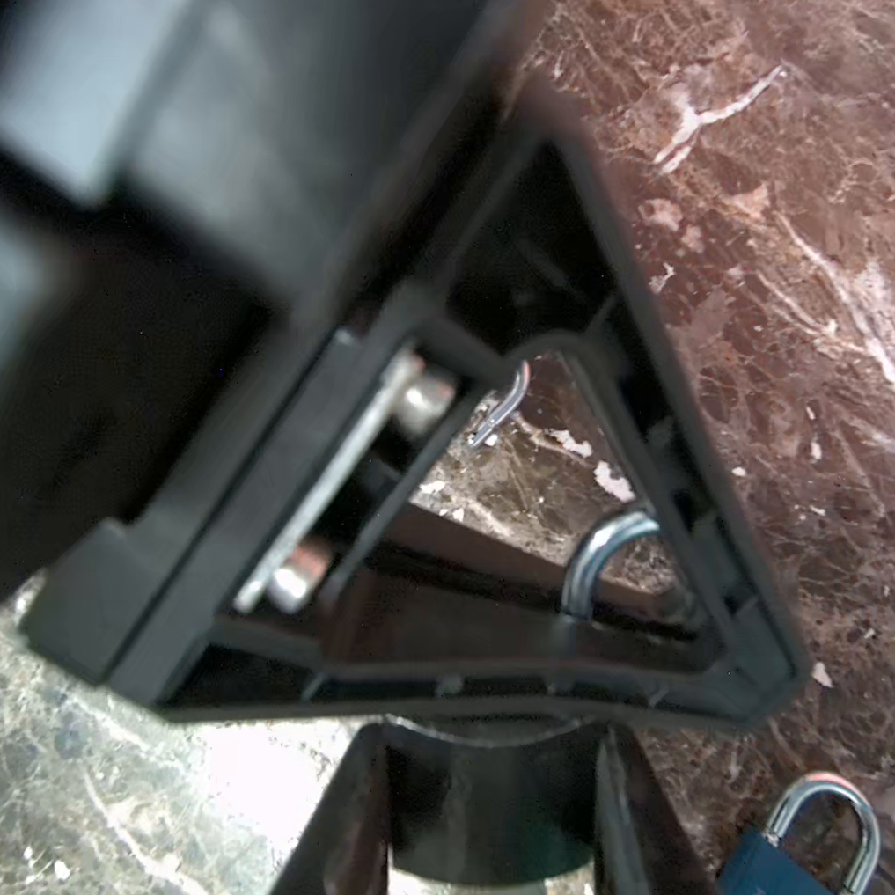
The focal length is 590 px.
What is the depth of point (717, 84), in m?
0.245
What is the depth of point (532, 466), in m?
0.209
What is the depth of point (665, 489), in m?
0.065
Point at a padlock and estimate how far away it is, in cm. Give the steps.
Pixel: (765, 874)
Edges: (737, 848), (879, 848)
Size in the image = 879 - 737 = 142 px
True size ≈ 4.2 cm
Depth = focal length · true size / size in the image = 590 · 4.2 / 142 = 17.5 cm
